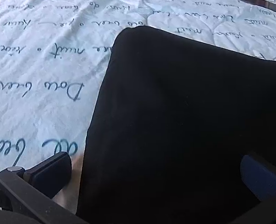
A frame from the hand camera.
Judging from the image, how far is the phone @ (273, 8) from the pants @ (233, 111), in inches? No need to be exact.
17 inches.
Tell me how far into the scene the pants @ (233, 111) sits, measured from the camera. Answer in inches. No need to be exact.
6 inches.
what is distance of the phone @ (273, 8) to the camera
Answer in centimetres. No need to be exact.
46 centimetres.
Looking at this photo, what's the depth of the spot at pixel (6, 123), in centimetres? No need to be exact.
17 centimetres.
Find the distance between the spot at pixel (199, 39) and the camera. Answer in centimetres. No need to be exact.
30 centimetres.
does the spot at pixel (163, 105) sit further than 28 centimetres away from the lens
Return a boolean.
False
